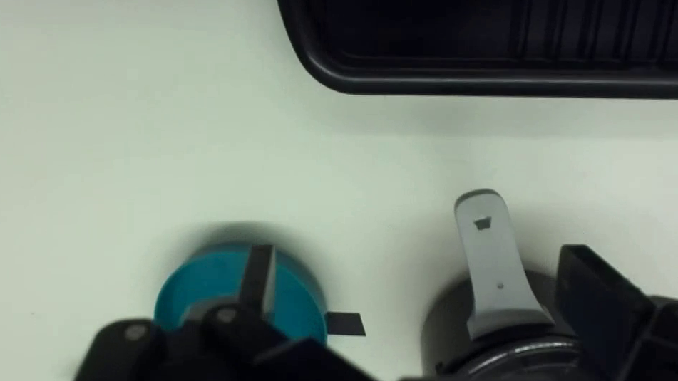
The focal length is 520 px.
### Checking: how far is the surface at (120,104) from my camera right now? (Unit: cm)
31.6 centimeters

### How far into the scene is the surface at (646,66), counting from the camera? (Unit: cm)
26.9 centimeters

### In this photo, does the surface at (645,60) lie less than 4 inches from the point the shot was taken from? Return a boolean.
False

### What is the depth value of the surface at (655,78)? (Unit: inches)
10.3 inches

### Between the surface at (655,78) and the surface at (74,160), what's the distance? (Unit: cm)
33.3 centimeters

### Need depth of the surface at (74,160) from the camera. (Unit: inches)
13.0 inches

